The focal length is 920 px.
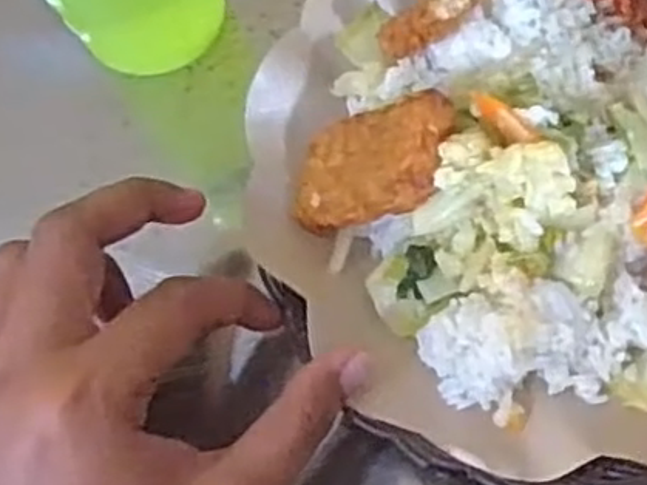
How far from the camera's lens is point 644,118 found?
0.302 metres

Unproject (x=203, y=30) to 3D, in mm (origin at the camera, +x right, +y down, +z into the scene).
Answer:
(-47, -85, 374)

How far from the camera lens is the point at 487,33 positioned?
0.316m

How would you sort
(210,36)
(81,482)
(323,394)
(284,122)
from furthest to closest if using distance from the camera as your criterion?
1. (210,36)
2. (284,122)
3. (323,394)
4. (81,482)

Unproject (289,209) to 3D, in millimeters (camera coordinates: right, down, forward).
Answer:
(-11, -12, 328)

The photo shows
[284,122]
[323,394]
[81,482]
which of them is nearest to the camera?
[81,482]

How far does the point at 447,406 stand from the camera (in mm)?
296

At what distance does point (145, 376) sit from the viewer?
0.875 ft

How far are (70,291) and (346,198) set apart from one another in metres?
0.086

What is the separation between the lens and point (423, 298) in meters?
0.302

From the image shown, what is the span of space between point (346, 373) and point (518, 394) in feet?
0.183

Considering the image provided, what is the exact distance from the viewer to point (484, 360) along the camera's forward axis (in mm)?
283

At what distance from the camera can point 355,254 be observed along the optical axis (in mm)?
321

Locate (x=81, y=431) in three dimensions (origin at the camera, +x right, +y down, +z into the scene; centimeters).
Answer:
(-6.2, 4.9, 25.6)

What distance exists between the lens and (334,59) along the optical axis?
0.348m

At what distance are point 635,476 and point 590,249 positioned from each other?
70 mm

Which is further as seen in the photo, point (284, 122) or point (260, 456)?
point (284, 122)

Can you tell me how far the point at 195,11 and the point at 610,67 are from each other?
0.535ft

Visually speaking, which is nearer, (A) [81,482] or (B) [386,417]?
(A) [81,482]

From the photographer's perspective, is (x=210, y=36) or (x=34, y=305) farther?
(x=210, y=36)

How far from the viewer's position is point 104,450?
258 mm

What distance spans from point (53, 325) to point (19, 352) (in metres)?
0.011
